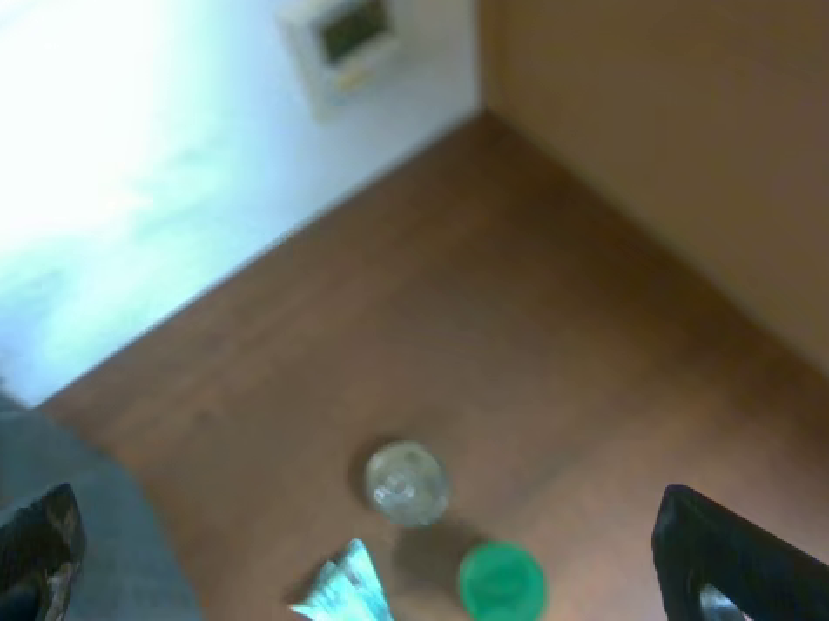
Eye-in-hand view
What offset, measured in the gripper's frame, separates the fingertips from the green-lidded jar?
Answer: The green-lidded jar is 100 mm right, 301 mm down and 236 mm forward.
